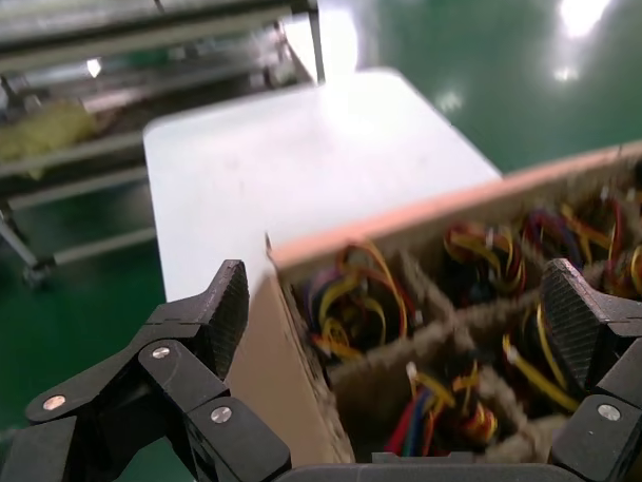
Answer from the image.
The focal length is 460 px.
From this vantage point, how far off is the white table at (303,149)? Round it. 0.9 metres
Estimate depth: pixel (8,367). Round it. 1.4 metres
Between pixel (584,78) and the white table at (303,149), what's the distance? Round it. 1.9 metres
Using depth, how far is pixel (539,357) from pixel (25,347)? Round it. 1.6 metres
Farther one, pixel (270,14) or pixel (25,347)? pixel (25,347)
